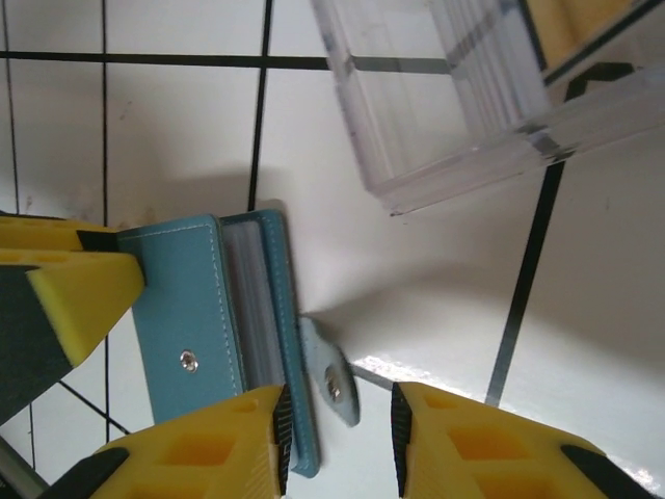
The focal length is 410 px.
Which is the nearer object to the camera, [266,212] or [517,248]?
[517,248]

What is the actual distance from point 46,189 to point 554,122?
0.265 meters

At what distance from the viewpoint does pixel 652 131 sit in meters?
0.092

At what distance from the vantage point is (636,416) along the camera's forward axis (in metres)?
0.102

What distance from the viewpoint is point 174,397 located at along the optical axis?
16.5 centimetres

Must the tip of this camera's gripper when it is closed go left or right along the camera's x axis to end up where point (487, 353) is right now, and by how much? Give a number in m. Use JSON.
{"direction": "right", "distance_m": 0.043}

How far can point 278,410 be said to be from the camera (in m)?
0.081

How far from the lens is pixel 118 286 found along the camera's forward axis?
14.8 centimetres

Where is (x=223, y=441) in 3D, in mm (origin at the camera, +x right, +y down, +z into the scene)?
(-19, 32, 71)

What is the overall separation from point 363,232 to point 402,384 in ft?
0.195

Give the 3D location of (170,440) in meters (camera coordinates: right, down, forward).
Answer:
(-0.027, 0.031, 0.067)

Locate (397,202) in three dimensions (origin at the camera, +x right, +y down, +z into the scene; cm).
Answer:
(2.0, -1.6, 12.7)

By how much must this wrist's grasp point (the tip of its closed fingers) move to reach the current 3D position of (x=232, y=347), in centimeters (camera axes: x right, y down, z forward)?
(-3.5, -0.3, 4.2)

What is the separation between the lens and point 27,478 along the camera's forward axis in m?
0.323

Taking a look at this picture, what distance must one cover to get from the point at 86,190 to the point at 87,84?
0.054 metres

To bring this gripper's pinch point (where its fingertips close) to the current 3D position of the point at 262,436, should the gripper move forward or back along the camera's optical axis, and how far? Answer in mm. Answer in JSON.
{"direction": "back", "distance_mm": 25}

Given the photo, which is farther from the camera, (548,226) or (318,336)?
(318,336)

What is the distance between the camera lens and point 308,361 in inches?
6.10

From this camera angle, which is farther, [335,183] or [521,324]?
[335,183]

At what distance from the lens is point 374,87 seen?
0.125 meters

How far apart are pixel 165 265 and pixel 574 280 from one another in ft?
0.435

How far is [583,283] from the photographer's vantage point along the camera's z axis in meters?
0.104

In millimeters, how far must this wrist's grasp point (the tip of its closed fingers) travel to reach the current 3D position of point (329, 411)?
65

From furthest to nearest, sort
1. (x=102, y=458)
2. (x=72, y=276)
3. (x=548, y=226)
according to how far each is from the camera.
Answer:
(x=72, y=276), (x=548, y=226), (x=102, y=458)

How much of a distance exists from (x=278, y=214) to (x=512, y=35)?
89 millimetres

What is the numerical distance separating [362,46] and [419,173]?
4.3cm

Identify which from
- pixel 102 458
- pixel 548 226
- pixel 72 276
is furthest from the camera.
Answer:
pixel 72 276
